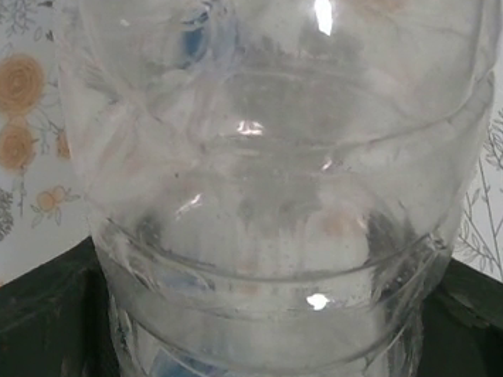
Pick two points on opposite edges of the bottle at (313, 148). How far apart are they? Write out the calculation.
Actual size: about 24.3 cm
Edge pixels: (71, 148), (478, 148)
Size in pixels = 478 - 71 = 407 px
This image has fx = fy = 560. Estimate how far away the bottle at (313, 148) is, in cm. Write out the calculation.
Distance = focal length * actual size / size in pixels = 560 * 24.3 / 407 = 33.4 cm
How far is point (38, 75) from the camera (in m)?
0.360
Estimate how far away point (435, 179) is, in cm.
31.9
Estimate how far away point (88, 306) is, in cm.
9.1
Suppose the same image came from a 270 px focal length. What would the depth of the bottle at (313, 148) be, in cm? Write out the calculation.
Distance = focal length * actual size / size in pixels = 270 * 24.3 / 407 = 16.1 cm
